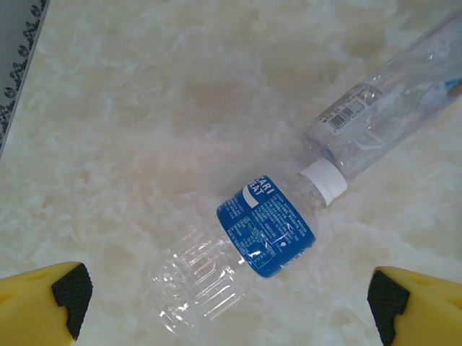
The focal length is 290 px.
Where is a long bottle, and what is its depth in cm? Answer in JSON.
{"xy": [390, 116], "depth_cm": 21.0}
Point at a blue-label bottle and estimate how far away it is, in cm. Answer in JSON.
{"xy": [267, 233], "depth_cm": 18.3}
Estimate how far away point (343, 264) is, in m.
0.229
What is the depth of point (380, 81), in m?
0.230
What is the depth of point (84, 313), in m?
0.092
